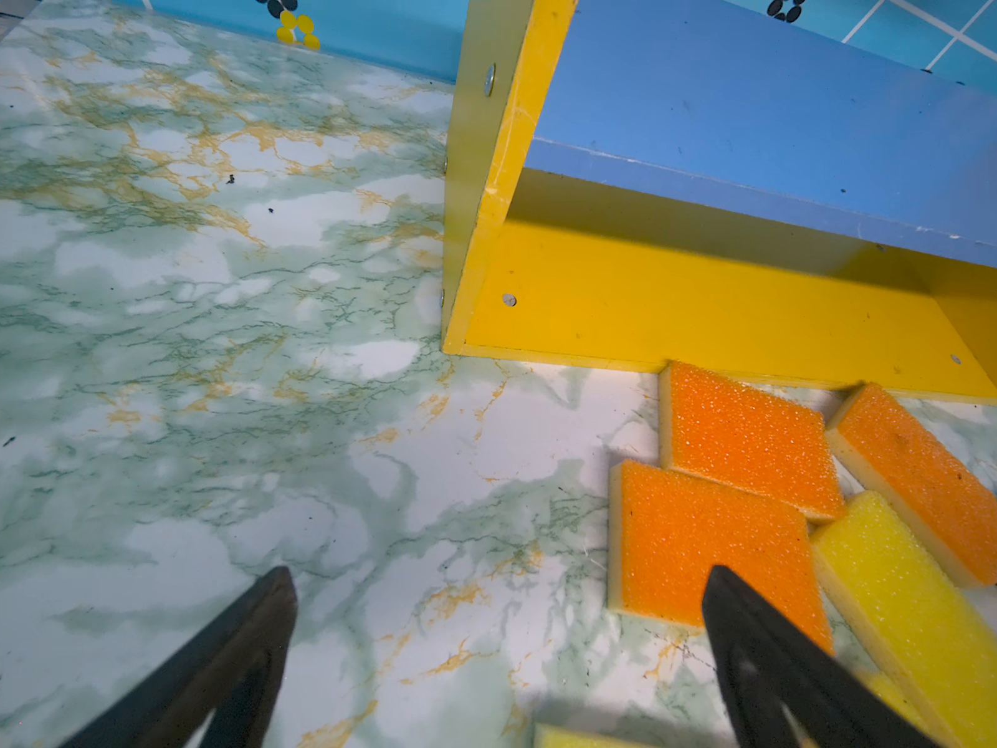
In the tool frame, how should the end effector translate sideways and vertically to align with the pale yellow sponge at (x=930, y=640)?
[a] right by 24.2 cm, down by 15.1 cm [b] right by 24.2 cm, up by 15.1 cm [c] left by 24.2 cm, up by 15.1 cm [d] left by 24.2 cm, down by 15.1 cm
[a] right by 24.2 cm, down by 15.1 cm

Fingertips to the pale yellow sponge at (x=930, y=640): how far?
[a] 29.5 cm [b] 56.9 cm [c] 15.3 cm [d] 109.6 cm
[a] 29.5 cm

